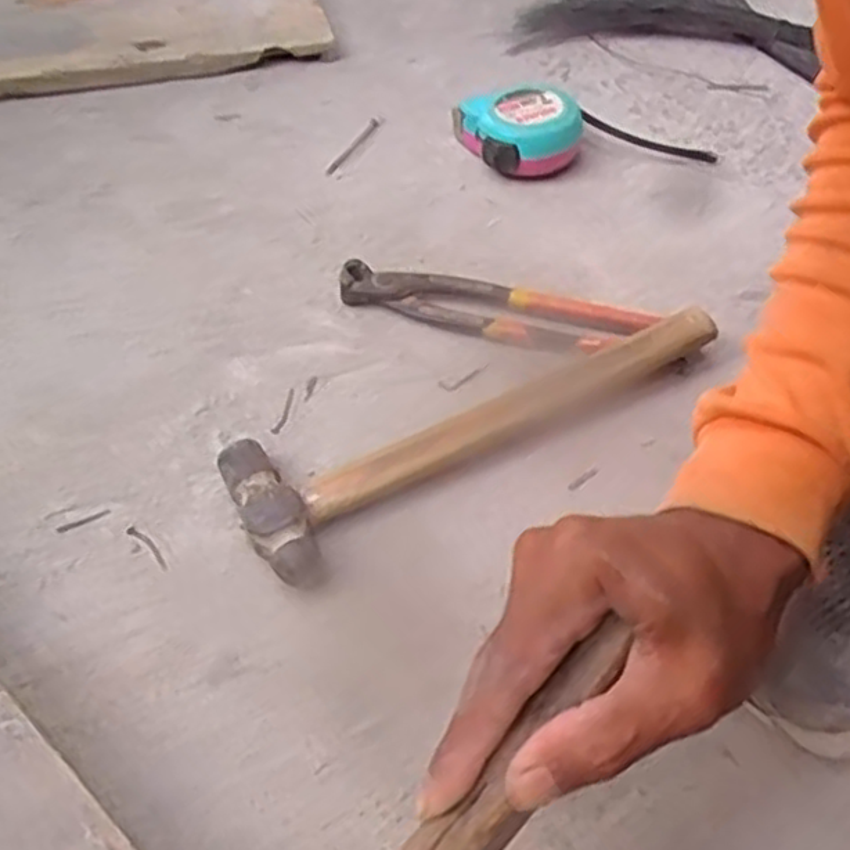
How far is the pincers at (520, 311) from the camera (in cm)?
55.1
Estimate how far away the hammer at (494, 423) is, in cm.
49.7
